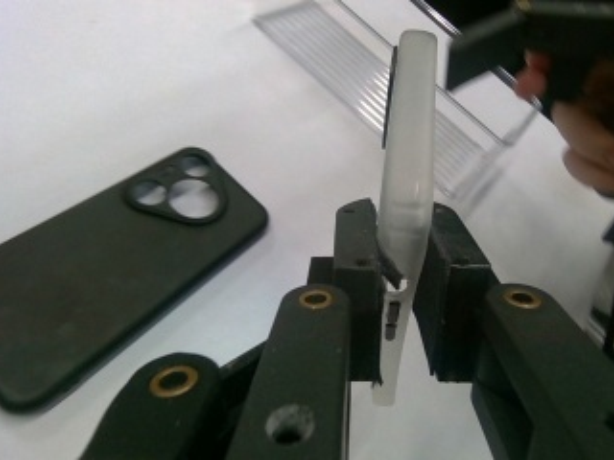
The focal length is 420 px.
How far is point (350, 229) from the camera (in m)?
0.095
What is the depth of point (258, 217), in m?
0.269
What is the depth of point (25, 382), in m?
0.181
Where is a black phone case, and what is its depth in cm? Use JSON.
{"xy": [50, 299], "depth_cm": 20.0}
